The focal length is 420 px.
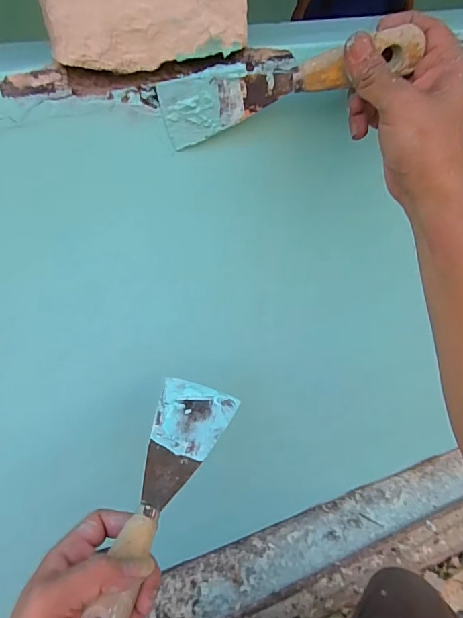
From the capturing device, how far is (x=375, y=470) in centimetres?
85.8

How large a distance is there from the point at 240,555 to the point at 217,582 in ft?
0.19

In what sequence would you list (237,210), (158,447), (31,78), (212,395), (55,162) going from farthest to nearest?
1. (237,210)
2. (55,162)
3. (212,395)
4. (158,447)
5. (31,78)

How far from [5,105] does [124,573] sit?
0.29 meters

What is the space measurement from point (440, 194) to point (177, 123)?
0.604 ft

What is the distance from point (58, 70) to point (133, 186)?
0.56 metres

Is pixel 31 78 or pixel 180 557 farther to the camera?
pixel 180 557

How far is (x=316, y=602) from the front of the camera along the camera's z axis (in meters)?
0.72

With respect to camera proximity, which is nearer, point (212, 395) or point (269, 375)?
point (212, 395)

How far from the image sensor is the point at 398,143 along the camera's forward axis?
264 mm

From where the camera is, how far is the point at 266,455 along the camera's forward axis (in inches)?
33.03

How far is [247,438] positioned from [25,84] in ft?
2.40

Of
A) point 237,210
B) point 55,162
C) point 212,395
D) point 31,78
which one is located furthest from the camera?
point 237,210

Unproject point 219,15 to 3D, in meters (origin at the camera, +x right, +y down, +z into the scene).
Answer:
(-0.008, -0.188, 0.268)

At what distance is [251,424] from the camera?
85.2cm

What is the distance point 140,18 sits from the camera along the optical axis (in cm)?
25.1

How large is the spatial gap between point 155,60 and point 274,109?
1.668ft

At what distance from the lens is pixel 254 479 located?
82.4 cm

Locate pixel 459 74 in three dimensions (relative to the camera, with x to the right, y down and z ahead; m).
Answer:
(0.140, -0.144, 0.256)

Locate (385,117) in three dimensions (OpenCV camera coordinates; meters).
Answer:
(0.098, -0.122, 0.264)

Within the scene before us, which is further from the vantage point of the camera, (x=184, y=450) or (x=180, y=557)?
(x=180, y=557)

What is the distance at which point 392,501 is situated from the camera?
2.755ft

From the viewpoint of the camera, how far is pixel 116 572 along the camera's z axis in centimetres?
24.8
